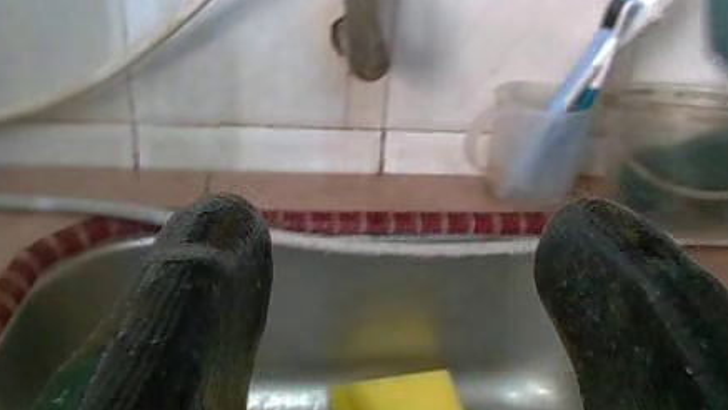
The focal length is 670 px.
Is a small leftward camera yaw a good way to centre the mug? no
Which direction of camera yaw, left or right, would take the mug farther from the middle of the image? left
